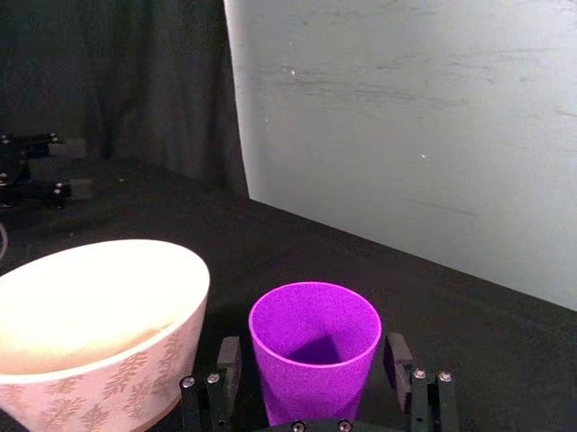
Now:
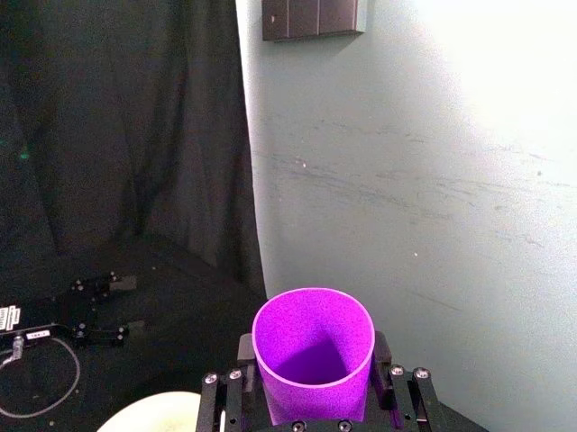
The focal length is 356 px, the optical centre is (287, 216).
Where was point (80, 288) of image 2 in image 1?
[5, 142]
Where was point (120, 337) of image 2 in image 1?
[57, 191]
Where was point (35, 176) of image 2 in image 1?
out of view
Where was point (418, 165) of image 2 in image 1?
[427, 44]
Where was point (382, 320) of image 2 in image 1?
[385, 242]
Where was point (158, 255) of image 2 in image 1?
[127, 171]
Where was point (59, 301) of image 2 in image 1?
out of view
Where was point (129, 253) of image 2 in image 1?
[94, 171]
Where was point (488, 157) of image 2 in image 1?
[513, 16]
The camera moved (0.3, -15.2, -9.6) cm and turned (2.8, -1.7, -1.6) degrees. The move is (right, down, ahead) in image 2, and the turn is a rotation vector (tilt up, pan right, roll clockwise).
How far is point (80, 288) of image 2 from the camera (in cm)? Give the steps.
Match in image 1: (5, 142)
Lens distortion: small
Without the rotation = (5, 142) rotated by (-2.8, 1.7, 1.6) degrees = (26, 154)
Shift in y = 154 - 288 = -134 px
Pixels from centre = 154 - 216 = -62 px
Depth = (focal length · move down - pixels from centre · move ahead) / shift = (356 · (-15.2) - (-62) · (-9.6)) / (-134) = (-5411.2 - 595.2) / (-134) = -6006.4 / (-134) = 44.8 cm
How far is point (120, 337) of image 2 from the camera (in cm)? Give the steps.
Match in image 1: (57, 191)
Lens distortion: small
Without the rotation = (57, 191) rotated by (-2.8, 1.7, 1.6) degrees = (73, 203)
Shift in y = 203 - 337 = -134 px
Pixels from centre = 203 - 216 = -13 px
Depth = (focal length · move down - pixels from centre · move ahead) / shift = (356 · (-15.2) - (-13) · (-9.6)) / (-134) = (-5411.2 - 124.8) / (-134) = -5536 / (-134) = 41.3 cm
